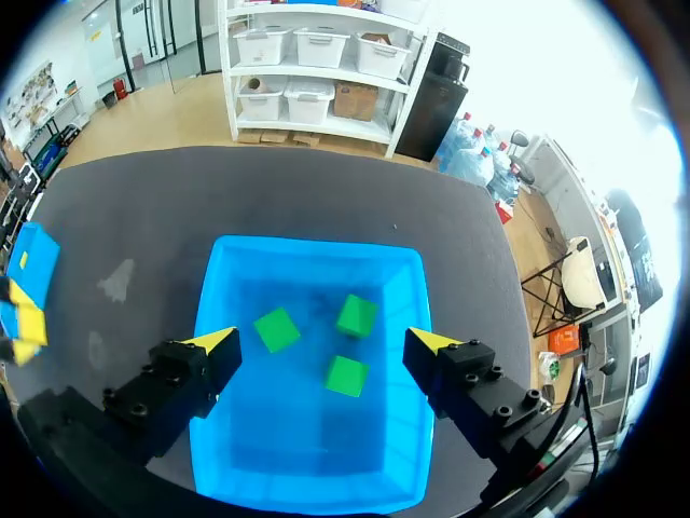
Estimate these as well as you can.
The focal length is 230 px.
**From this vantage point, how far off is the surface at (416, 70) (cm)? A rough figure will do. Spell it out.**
eighty-eight centimetres

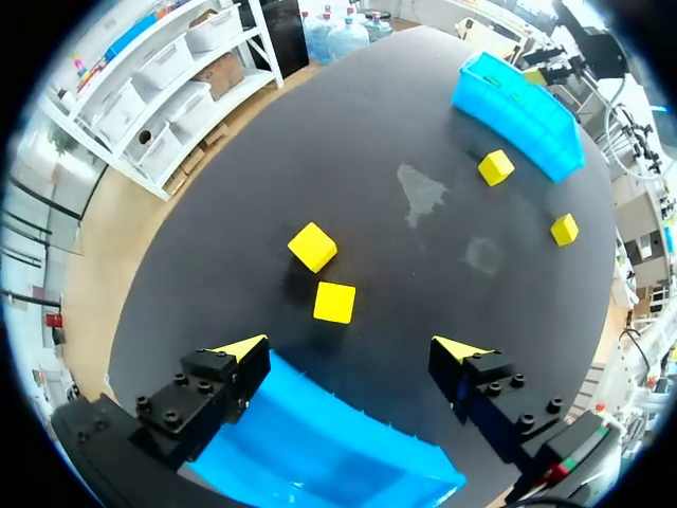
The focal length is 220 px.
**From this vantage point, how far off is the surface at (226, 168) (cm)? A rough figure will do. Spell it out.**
twenty-four centimetres

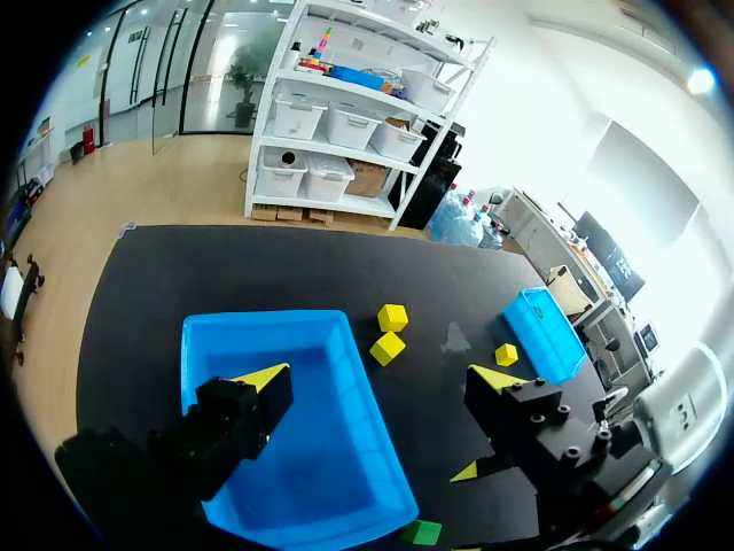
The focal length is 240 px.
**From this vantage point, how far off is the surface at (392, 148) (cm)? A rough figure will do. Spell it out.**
one hundred thirty-nine centimetres

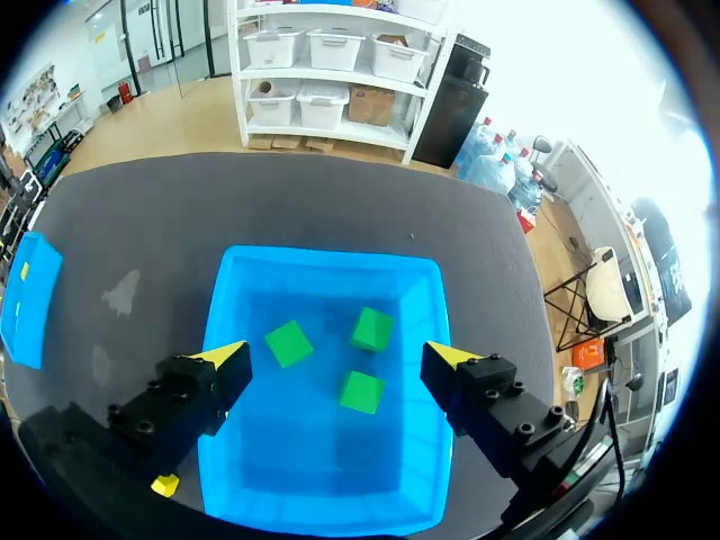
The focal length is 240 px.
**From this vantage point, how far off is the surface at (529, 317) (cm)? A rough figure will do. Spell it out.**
twenty-five centimetres

